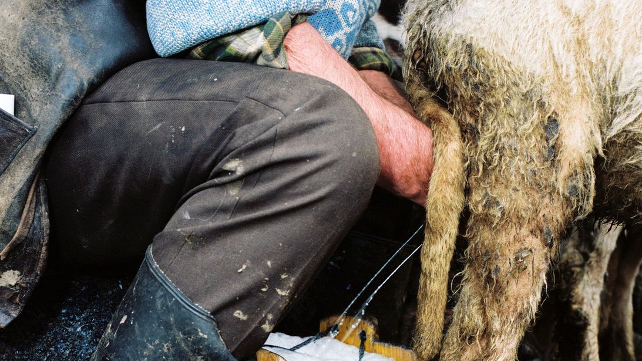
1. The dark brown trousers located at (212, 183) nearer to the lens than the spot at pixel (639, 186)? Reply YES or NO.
YES
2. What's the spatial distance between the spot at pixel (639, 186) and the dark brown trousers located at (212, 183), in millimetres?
I get 634 millimetres.
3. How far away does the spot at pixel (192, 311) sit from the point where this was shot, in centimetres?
The camera is 104.9 centimetres from the spot at pixel (192, 311).
